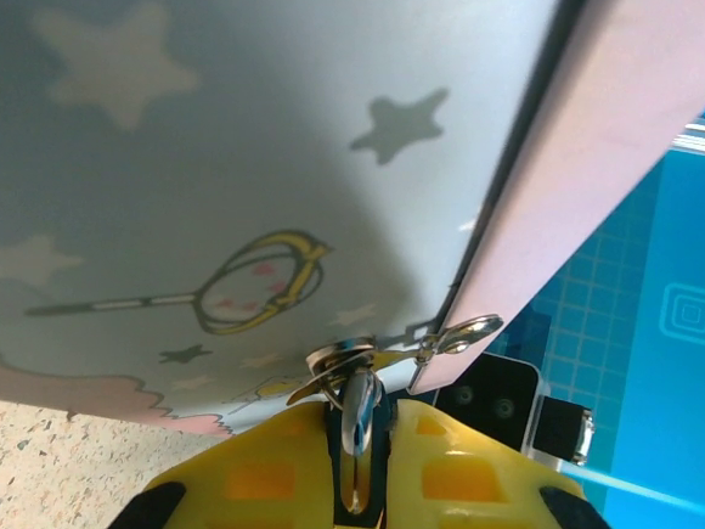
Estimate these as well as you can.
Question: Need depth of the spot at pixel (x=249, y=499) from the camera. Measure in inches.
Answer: 2.5

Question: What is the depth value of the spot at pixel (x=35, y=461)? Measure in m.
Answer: 0.161

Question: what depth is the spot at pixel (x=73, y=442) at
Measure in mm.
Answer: 178

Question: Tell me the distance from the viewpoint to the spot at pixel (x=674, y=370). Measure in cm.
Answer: 63.6

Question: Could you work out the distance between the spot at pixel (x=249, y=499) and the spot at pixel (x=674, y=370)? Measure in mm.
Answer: 736

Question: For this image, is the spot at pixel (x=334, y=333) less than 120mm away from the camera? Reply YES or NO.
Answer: YES.

